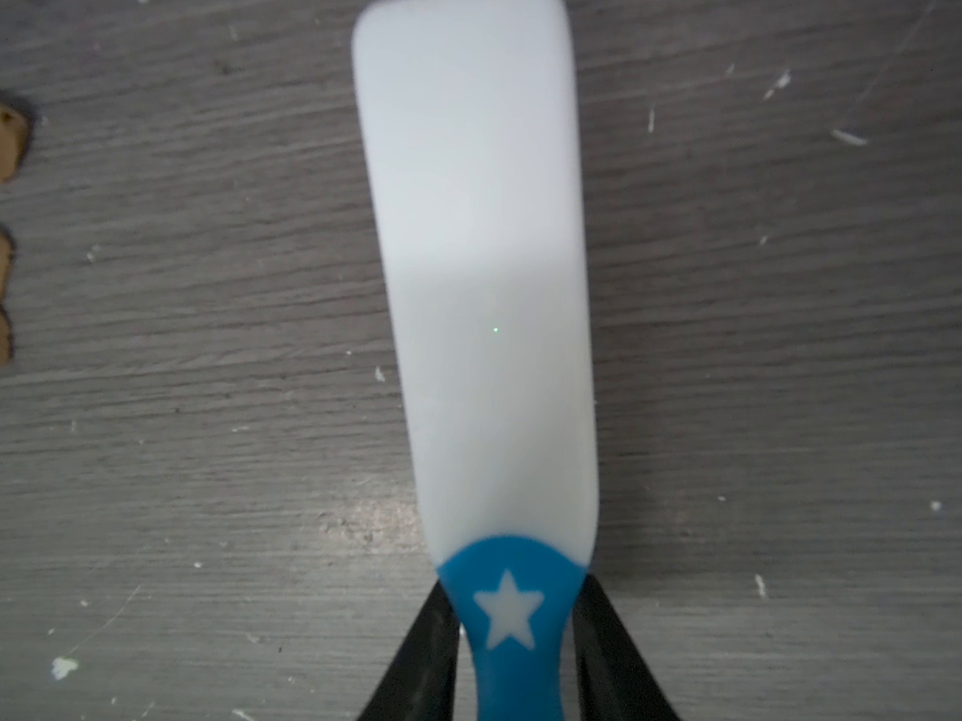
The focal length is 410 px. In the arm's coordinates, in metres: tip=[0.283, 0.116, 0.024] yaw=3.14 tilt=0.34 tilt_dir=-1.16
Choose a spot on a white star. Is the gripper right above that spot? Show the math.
White star: pixel (509, 606)
Spot straight below the gripper: (525, 595)
Offset right in the image: about -0.001 m
Offset up in the image: about 0.011 m, after correcting for the viewing angle (in raw pixels, the point is below the landing spot)
Image right, in the arm's axes = (cos(yaw), sin(yaw)) = (cos(3.14), sin(3.14)) = (-1.000, 0.002)
Image up, in the arm's axes = (-sin(yaw), cos(yaw)) = (-0.002, -1.000)
Move = offset right * image right + offset up * image up = -0.001 * (-1.000, 0.002) + 0.011 * (-0.002, -1.000) = (0.001, -0.011) m
New position = tip + move = (0.283, 0.116) + (0.001, -0.011) = (0.284, 0.105) m
Length of the move = sqrt(0.001^2 + (-0.011)^2) = 0.011 m
Lined up (within 0.02 m)? 0.011 < 0.02, so yes
